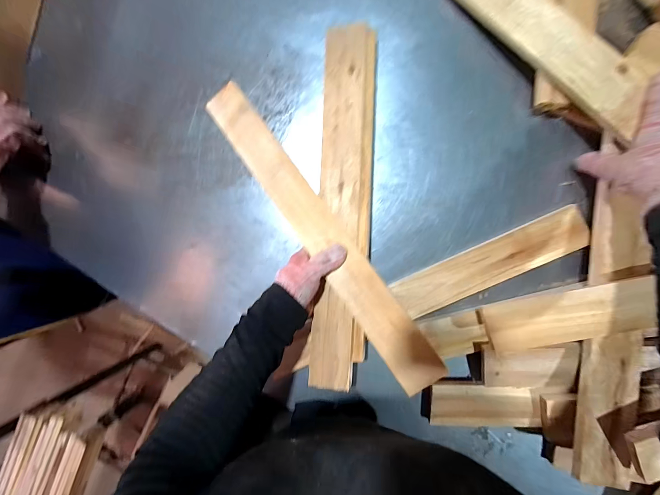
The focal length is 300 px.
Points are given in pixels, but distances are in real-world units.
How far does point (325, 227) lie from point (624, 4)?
49.6 centimetres

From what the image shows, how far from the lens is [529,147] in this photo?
0.436m

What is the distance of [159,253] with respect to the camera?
507 millimetres

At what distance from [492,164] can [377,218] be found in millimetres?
181

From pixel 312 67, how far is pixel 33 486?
3.606 feet

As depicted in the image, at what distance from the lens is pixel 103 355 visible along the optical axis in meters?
1.304

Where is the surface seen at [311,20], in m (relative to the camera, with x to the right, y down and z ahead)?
(-0.029, -0.351, 0.471)

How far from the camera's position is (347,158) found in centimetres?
41.6

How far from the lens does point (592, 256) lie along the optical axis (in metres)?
0.401

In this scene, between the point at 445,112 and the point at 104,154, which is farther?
the point at 104,154

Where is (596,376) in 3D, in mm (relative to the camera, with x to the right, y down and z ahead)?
(334, 162, 383)

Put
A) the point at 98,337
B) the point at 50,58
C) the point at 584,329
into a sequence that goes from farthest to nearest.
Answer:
the point at 98,337, the point at 50,58, the point at 584,329

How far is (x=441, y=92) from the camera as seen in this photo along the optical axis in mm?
444

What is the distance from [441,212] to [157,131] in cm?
46.0

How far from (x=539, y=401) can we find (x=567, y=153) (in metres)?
0.349

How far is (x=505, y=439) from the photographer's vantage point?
1.478 feet

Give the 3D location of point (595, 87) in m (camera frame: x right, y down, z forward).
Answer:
(0.322, -0.194, 0.370)

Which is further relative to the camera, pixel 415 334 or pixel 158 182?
pixel 158 182

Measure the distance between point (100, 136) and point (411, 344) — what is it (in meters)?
0.570

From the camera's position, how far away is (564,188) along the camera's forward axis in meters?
0.429

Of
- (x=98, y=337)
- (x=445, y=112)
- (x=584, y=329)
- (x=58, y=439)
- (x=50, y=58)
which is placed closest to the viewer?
(x=584, y=329)

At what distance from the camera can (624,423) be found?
37.4 cm

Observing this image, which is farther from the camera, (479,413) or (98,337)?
(98,337)
